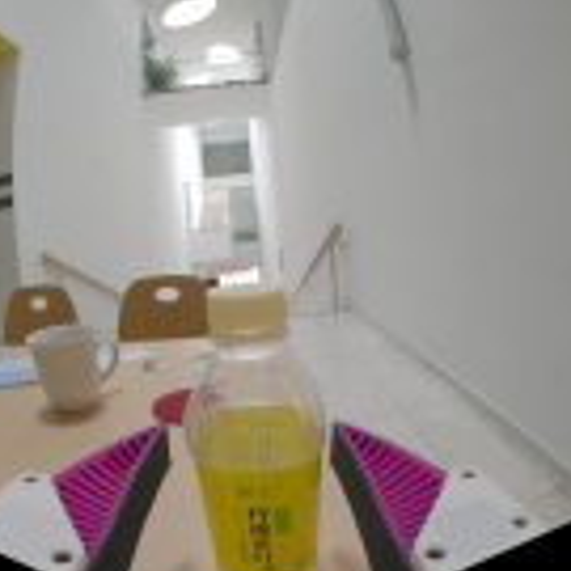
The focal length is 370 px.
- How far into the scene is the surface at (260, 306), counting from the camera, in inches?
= 5.5
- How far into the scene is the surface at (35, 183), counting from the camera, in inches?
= 131.9
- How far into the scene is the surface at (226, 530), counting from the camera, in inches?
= 5.5
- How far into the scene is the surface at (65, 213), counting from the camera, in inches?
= 156.4
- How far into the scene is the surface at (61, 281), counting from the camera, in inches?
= 153.0
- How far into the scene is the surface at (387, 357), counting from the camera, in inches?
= 103.3
